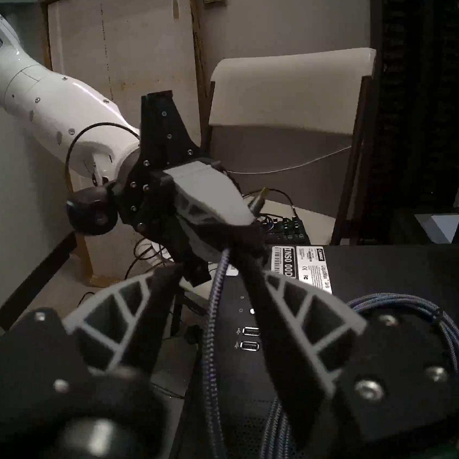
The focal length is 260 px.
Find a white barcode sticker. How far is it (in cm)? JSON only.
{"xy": [312, 267], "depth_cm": 27.5}
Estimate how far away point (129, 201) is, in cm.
18.9
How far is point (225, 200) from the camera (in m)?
0.127
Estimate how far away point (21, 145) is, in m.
1.098
